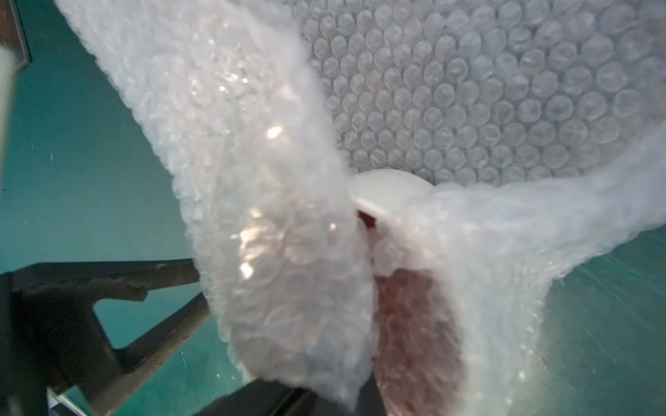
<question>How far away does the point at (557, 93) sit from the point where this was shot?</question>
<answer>10.8 centimetres</answer>
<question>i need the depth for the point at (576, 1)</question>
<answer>10.2 centimetres</answer>
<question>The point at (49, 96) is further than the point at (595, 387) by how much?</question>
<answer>15.1 centimetres</answer>
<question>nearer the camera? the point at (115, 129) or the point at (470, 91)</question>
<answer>The point at (470, 91)</answer>
